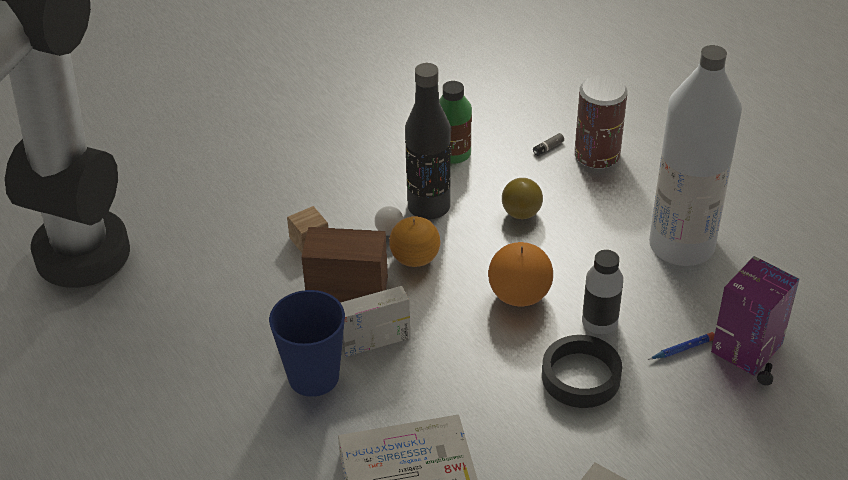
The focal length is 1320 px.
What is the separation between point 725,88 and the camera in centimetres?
156.3

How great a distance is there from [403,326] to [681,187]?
0.39m

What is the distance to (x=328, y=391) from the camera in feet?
5.20

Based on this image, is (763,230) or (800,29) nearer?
(763,230)

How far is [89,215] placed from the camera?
65.01 inches

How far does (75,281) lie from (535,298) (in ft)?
1.95

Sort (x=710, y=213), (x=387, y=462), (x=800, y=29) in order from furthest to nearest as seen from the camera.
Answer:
(x=800, y=29) → (x=710, y=213) → (x=387, y=462)

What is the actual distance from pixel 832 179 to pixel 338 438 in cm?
82.2

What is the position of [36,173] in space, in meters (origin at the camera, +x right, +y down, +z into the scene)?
(-0.479, -0.082, 1.625)

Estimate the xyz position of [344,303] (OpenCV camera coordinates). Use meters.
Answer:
(-0.096, 0.077, 1.595)

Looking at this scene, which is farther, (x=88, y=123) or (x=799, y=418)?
(x=88, y=123)

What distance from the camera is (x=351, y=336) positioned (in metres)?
1.60

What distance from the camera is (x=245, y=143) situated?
6.327ft

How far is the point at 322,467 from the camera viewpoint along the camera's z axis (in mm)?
1506

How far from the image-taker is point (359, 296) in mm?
1675

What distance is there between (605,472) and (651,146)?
0.62 meters

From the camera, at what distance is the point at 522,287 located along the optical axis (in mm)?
1633
